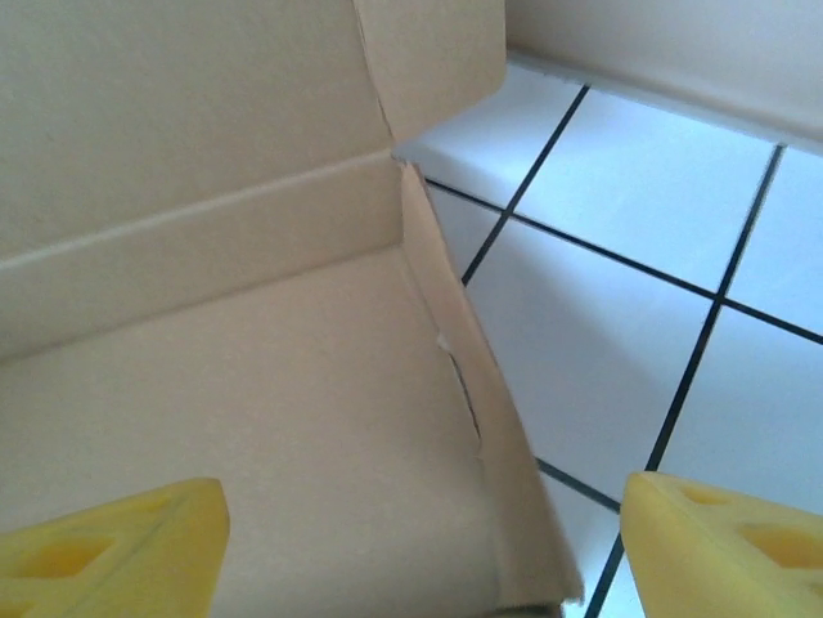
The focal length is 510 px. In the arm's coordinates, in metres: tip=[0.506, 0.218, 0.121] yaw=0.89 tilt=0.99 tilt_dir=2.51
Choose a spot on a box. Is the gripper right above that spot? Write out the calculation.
Box: at (235, 308)
Spot straight below the gripper: (444, 555)
Offset right in the image ≈ -0.093 m
Offset up in the image ≈ 0.107 m
Image right, in the arm's axes = (cos(yaw), sin(yaw)) = (cos(0.89), sin(0.89)) = (0.629, 0.777)
Image up, in the arm's axes = (-sin(yaw), cos(yaw)) = (-0.777, 0.629)
Move = offset right * image right + offset up * image up = -0.093 * (0.629, 0.777) + 0.107 * (-0.777, 0.629) = (-0.142, -0.005) m
Target = tip + move = (0.506, 0.218) + (-0.142, -0.005) = (0.364, 0.213) m
Distance to move = sqrt((-0.142)^2 + (-0.005)^2) = 0.142 m
Lined up (within 0.02 m)? 0.142 >= 0.02, so no
